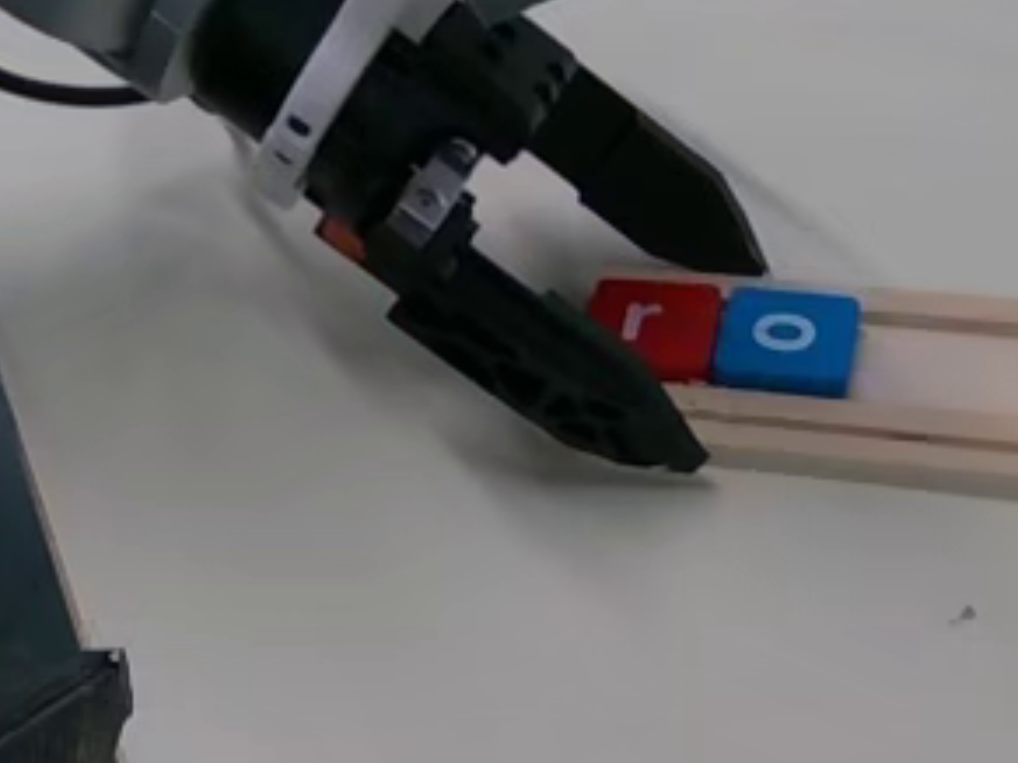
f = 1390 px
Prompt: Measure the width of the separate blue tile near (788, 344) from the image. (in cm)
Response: 3.0

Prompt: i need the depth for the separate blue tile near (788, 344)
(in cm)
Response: 31.2

